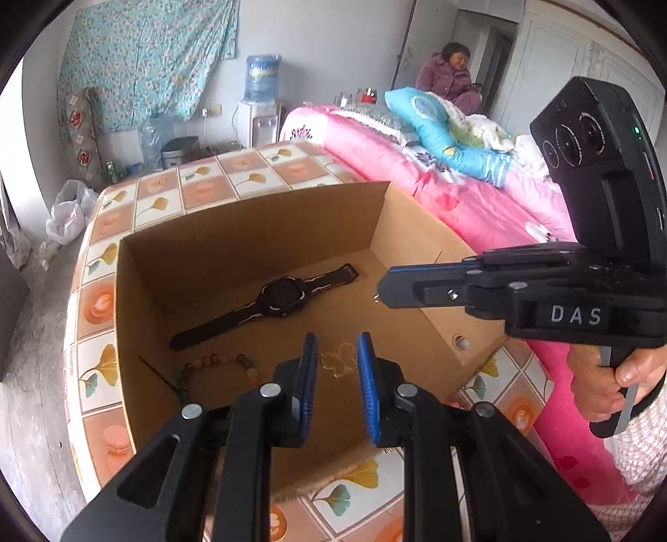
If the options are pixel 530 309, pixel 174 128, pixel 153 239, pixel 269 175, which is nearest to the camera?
pixel 530 309

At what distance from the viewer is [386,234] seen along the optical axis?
0.329 meters

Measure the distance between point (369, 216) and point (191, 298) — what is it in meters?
0.238

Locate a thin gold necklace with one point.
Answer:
[338,361]

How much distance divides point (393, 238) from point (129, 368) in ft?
1.011

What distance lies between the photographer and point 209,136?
158.3 cm

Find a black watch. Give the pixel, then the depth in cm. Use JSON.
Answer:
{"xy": [267, 304], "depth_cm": 26.6}

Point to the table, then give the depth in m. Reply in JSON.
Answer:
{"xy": [200, 184], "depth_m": 0.435}

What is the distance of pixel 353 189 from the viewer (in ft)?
0.906

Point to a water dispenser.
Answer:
(259, 113)

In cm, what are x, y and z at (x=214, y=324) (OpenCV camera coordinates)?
(-12.6, 4.7, 24.9)

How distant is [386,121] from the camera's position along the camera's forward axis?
2.090ft

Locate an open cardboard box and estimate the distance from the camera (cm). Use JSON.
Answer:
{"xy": [251, 204], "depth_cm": 22.7}

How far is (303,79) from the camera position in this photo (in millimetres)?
1587

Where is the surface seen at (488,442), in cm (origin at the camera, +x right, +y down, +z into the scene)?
(4.2, 4.4, 5.0)

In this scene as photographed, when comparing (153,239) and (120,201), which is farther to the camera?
(120,201)

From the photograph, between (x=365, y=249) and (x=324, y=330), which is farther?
(x=365, y=249)

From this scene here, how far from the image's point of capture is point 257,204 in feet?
0.756

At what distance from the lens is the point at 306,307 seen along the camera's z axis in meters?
0.288

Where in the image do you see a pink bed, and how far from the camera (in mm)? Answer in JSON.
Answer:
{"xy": [480, 209], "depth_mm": 470}

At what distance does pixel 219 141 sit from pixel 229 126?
0.147 metres

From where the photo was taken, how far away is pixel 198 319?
251mm

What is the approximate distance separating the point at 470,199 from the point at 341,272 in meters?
0.375
